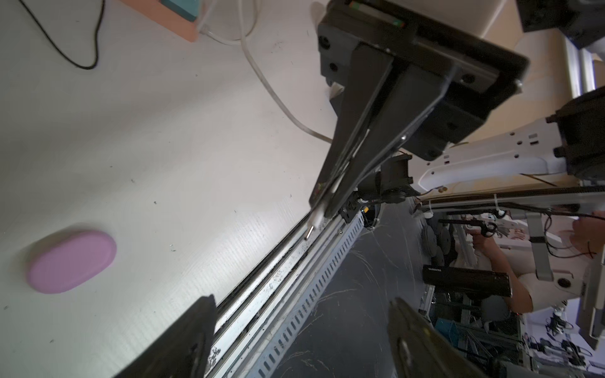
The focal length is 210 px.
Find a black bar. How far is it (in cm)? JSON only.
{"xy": [465, 281], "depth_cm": 66.1}
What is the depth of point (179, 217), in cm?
27.0
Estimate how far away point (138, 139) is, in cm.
25.2
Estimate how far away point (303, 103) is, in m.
0.45
